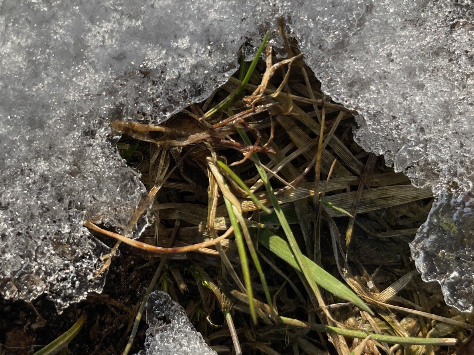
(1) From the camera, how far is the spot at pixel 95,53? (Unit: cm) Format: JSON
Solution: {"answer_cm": 15.1}
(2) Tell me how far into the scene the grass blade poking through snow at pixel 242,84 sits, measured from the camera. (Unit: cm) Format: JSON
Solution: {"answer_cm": 15.5}
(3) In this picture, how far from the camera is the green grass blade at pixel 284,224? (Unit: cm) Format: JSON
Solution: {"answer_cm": 15.4}
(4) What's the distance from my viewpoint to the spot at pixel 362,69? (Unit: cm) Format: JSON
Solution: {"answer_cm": 15.7}
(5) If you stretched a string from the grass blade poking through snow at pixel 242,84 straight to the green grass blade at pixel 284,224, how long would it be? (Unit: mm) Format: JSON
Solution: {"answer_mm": 32}
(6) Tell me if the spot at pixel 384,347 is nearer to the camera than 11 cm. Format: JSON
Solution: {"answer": false}
